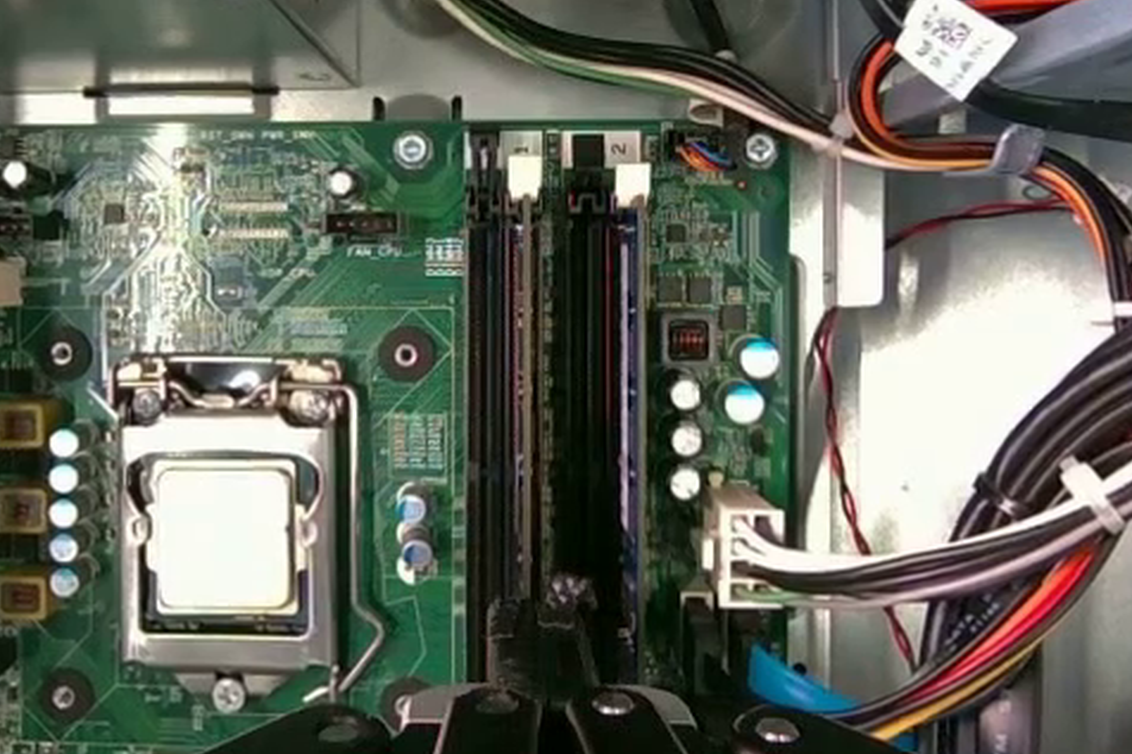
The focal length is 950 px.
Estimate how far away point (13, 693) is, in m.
0.204
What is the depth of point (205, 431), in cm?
19.7
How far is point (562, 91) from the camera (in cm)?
20.6
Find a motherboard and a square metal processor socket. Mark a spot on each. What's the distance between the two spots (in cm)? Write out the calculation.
Motherboard: at (143, 441), depth ≈ 19.7 cm
Square metal processor socket: at (224, 512), depth ≈ 19.6 cm
Difference in the image plane ≈ 2.3 cm
Depth difference = 19.7 - 19.6 = 0.1 cm
Straight-line distance = sqrt(difference in the image plane^2 + depth difference^2) = sqrt(2.3^2 + 0.1^2) = 2.3 cm
